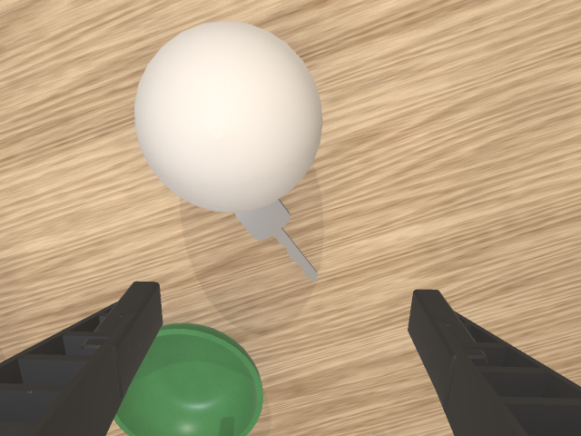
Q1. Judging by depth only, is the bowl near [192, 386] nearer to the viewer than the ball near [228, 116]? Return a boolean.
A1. false

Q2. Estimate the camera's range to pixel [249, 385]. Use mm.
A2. around 212mm

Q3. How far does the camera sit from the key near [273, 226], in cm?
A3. around 19.2cm

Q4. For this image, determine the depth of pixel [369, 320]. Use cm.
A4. around 21.3cm

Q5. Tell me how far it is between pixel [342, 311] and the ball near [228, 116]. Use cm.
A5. around 13.3cm

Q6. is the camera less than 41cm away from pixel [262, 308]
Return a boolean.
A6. true

